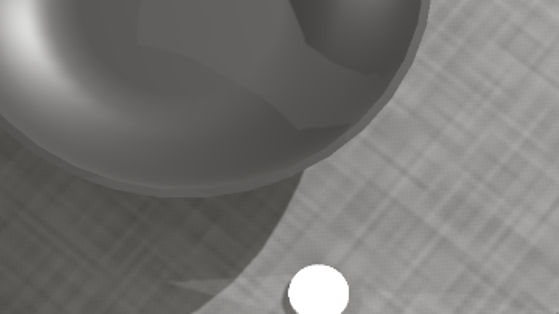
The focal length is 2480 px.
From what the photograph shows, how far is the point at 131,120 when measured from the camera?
2.731 ft

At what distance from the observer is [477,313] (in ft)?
2.69

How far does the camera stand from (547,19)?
0.86m

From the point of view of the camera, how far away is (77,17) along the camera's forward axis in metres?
0.85
